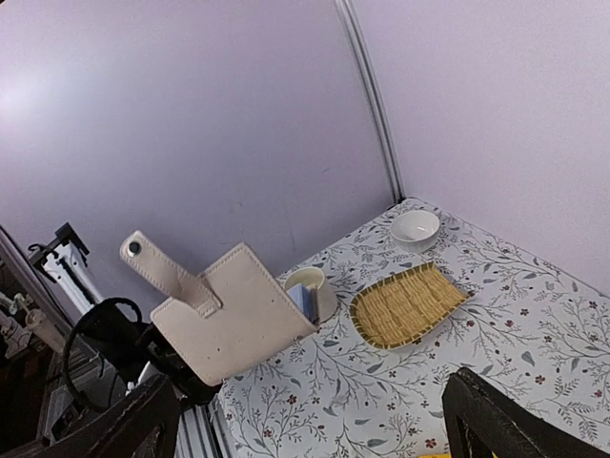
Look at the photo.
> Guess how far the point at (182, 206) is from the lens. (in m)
0.743 meters
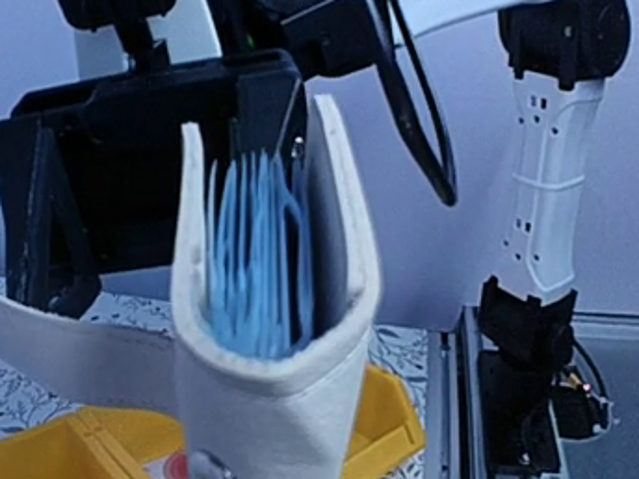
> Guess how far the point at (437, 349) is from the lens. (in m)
0.728 meters
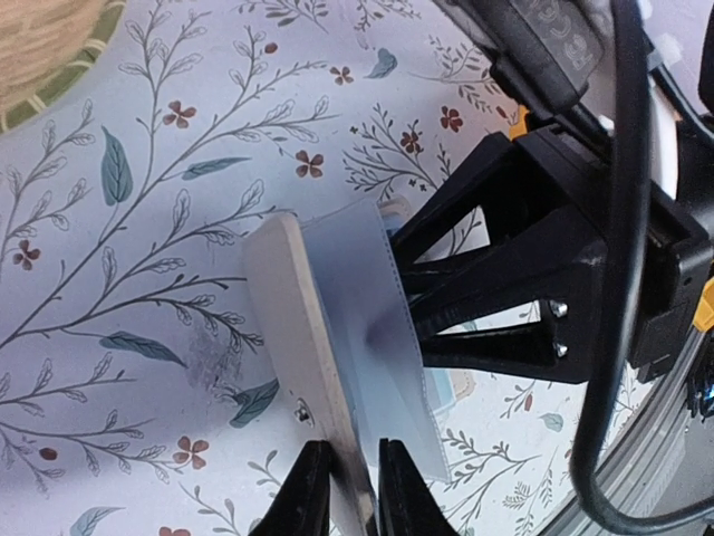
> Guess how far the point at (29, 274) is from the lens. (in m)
0.111 meters
